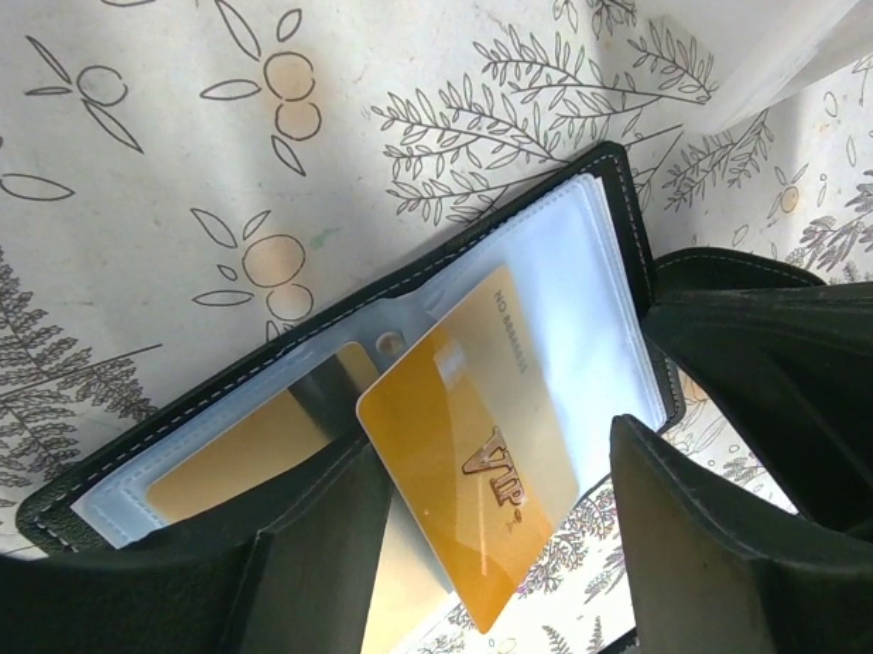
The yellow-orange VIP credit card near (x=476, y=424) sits 0.007 metres from the gripper's fingertips.
